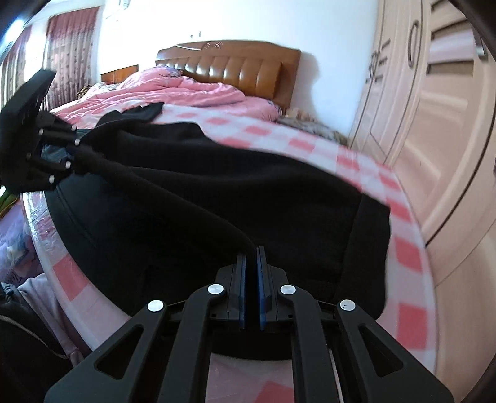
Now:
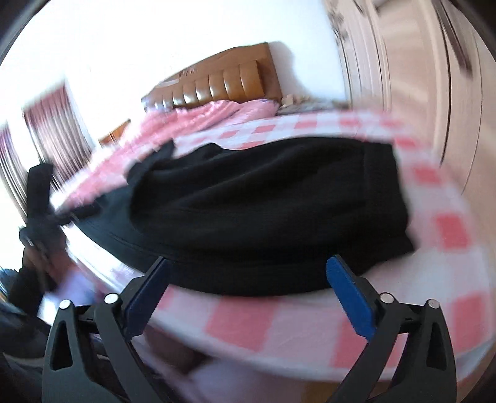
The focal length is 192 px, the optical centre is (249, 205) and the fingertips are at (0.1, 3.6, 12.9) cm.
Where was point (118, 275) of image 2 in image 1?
[43, 239]
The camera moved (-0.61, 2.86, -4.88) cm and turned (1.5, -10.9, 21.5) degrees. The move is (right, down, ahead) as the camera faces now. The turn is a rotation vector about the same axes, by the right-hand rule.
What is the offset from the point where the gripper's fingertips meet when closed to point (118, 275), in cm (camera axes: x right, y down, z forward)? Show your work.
Same point in image 1: (43, 239)
Lens distortion: too large to triangulate
Depth ≈ 23.5 cm
Right of the camera ≈ -20.6 cm
Down from the camera ≈ 11.1 cm
Offset = (right, down, depth) - fingertips = (-20.6, 11.1, 23.5) - (0.1, 3.6, 12.9) = (-20.7, 7.5, 10.6) cm
Is that point where the fingertips would close? no
